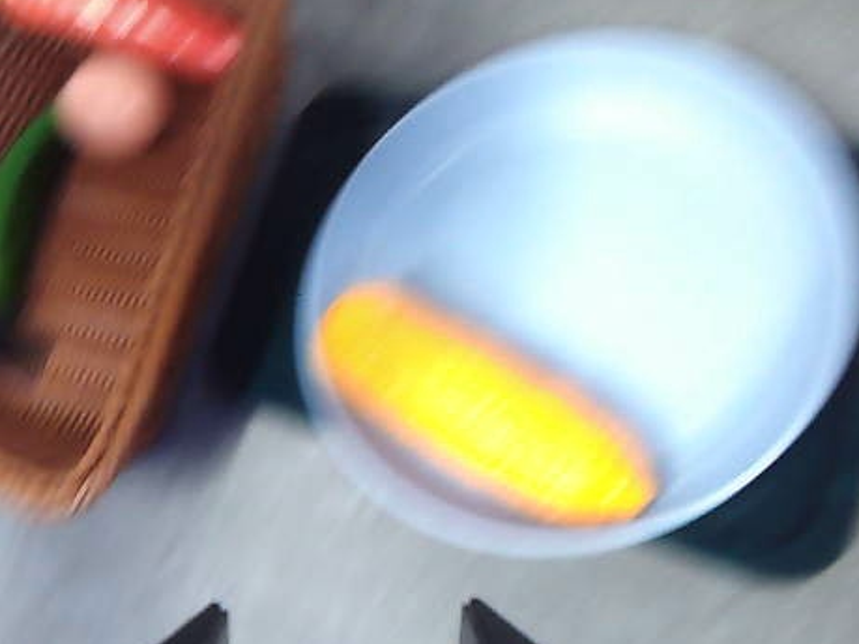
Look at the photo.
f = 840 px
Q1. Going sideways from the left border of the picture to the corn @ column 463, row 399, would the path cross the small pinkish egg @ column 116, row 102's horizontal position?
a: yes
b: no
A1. a

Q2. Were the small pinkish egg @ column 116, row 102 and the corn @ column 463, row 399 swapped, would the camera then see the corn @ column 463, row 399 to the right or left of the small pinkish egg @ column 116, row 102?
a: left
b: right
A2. a

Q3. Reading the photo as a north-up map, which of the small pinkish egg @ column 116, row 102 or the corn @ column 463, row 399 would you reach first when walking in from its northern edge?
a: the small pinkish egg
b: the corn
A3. a

